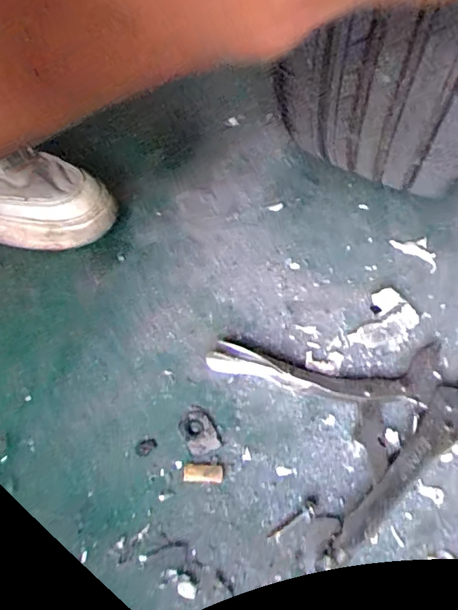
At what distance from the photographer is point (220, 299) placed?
435 mm

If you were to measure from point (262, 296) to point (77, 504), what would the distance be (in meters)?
0.23

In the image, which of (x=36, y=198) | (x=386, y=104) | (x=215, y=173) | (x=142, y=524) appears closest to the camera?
(x=142, y=524)

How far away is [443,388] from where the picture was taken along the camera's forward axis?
37.8 cm

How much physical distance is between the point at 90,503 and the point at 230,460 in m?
0.10

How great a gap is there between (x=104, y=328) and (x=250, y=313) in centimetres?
12.6

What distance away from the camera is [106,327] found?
1.344 feet

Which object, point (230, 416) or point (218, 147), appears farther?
point (218, 147)

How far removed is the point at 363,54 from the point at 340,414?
250mm

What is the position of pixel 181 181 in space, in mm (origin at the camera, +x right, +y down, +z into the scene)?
(-54, -141, 552)

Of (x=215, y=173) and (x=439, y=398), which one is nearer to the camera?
(x=439, y=398)

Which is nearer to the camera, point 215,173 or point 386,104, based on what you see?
point 386,104

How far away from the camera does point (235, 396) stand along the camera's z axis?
371 mm

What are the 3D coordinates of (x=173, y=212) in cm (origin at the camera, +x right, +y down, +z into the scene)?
(-5.8, -9.7, 51.2)

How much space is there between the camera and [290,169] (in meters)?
0.58

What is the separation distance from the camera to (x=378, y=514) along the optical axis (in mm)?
304

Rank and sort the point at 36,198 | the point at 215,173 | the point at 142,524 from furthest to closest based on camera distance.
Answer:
the point at 215,173
the point at 36,198
the point at 142,524

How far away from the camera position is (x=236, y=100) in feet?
2.13

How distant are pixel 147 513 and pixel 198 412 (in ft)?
0.25

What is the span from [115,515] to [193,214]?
1.016 ft

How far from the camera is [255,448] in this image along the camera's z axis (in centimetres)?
34.4

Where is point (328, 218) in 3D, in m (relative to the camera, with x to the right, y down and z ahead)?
(0.108, -0.094, 0.531)

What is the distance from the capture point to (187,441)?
13.52 inches
